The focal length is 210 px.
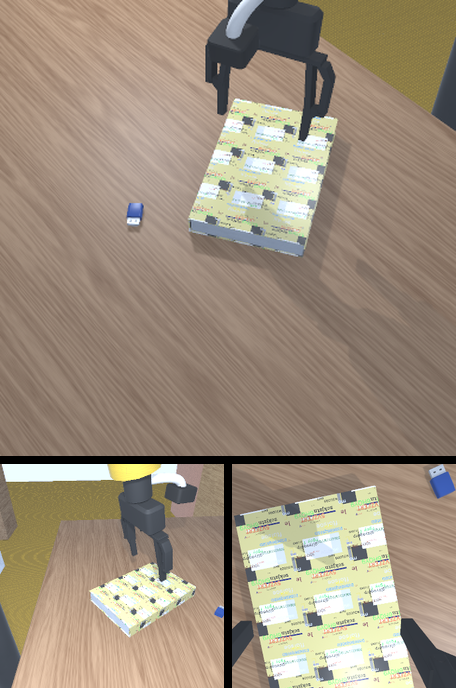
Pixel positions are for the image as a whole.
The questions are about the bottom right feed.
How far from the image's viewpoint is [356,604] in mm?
193

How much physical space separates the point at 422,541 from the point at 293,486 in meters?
0.145

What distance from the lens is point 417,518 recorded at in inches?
8.35

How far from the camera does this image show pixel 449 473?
0.684 feet

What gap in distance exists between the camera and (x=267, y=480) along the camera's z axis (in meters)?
0.214

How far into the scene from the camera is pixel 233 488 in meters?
0.215

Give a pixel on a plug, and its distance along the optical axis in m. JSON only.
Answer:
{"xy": [441, 481], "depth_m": 0.200}

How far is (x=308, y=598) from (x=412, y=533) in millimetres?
123

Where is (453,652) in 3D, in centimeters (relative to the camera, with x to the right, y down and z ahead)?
(11.4, 7.9, 21.9)

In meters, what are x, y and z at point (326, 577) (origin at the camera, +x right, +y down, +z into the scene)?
(-0.016, 0.001, 0.192)

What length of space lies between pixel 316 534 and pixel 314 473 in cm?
7.1

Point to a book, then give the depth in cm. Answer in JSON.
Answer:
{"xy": [325, 602], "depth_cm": 19.4}

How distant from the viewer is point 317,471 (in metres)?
0.212

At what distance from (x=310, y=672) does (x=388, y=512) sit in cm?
17.4

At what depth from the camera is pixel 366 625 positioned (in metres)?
0.194

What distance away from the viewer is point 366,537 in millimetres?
189
